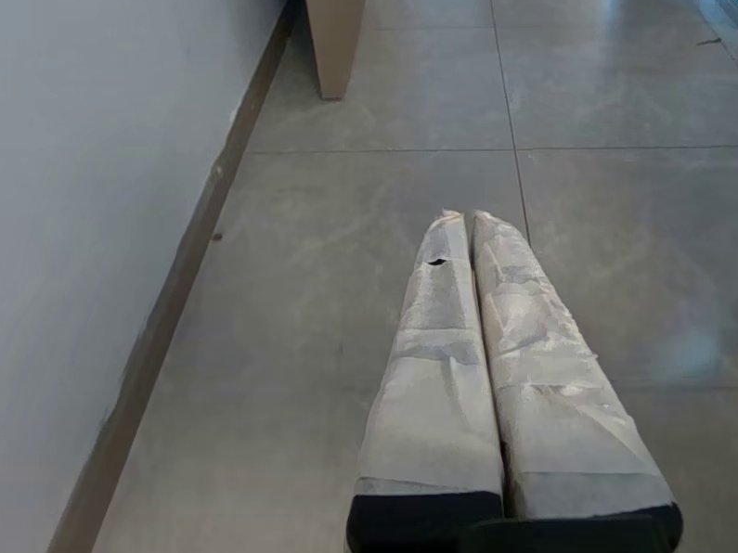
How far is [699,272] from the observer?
3.319ft

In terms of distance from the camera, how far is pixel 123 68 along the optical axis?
0.88 metres

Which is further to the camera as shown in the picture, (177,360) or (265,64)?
(265,64)

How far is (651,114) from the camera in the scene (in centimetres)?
136.1

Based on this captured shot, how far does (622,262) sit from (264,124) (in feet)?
2.83

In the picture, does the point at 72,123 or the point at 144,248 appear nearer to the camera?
the point at 72,123

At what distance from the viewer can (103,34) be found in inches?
32.20

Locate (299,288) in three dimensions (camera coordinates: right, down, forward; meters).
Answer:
(-0.117, 0.020, 1.061)

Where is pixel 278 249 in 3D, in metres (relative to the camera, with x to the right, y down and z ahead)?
(-0.164, -0.050, 1.134)

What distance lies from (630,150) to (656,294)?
42.4 centimetres

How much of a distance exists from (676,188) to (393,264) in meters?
0.59

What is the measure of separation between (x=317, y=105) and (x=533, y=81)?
545mm

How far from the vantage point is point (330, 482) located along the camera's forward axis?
0.81 m

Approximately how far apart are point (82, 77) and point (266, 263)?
0.44 metres

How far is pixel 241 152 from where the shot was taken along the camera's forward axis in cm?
135.8

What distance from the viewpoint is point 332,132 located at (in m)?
1.40

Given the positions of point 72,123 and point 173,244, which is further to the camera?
point 173,244

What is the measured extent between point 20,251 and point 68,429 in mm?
223

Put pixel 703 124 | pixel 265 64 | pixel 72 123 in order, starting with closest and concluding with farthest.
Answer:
pixel 72 123, pixel 703 124, pixel 265 64

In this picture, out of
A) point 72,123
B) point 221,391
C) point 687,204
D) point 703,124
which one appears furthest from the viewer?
point 703,124

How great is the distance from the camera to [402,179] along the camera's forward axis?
1.25 m

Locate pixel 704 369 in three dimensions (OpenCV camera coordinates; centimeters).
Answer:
(50.2, 14.0, 87.7)

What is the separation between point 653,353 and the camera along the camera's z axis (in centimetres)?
90.4
